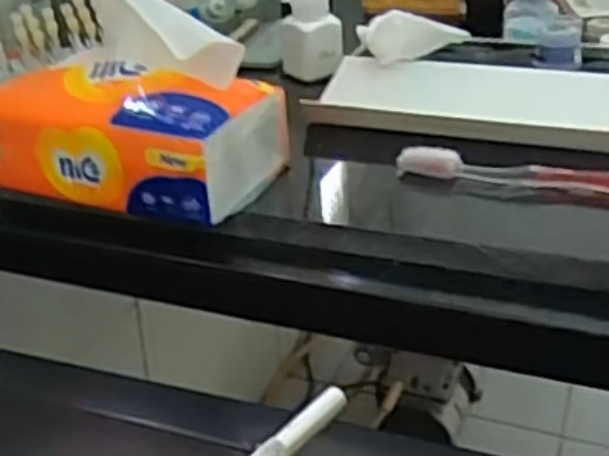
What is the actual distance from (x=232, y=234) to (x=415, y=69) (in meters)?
0.228

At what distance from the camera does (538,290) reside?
0.442 m

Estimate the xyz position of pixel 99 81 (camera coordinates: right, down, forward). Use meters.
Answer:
(-0.121, -0.087, 0.504)

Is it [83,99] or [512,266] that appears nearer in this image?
[512,266]

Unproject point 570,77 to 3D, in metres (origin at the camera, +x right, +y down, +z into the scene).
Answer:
(0.194, -0.110, 0.612)

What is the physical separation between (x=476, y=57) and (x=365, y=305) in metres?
0.300

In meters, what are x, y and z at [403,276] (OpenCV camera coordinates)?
(0.054, 0.026, 0.468)

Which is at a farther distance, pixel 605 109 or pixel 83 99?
pixel 605 109

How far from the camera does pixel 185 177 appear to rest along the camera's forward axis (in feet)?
1.512

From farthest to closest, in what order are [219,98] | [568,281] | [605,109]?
[605,109], [219,98], [568,281]

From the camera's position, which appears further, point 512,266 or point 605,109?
point 605,109

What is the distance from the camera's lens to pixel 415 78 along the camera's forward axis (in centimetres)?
64.5

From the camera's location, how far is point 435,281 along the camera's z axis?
46.0 centimetres

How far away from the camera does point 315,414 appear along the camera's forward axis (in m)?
0.260

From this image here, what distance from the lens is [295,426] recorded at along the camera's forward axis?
0.839ft

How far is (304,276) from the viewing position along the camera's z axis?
485 millimetres

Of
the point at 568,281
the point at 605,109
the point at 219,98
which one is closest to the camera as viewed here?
the point at 568,281

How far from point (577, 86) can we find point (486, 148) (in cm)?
9.6

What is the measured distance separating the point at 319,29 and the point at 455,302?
30.9 cm

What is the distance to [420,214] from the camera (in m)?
0.529

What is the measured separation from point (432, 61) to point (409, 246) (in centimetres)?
22.7

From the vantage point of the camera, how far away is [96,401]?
47.8 cm

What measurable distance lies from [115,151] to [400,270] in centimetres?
17.2
